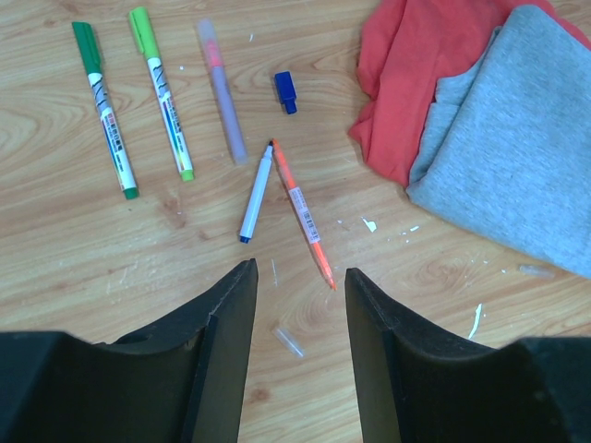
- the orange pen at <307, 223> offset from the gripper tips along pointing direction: 11.3 centimeters
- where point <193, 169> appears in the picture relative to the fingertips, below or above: above
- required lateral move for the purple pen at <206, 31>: left
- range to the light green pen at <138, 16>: 27.9 centimeters
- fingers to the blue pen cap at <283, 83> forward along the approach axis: 19.8 centimeters
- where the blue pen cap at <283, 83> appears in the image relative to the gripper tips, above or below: above
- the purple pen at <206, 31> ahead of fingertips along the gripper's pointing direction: 22.2 centimeters
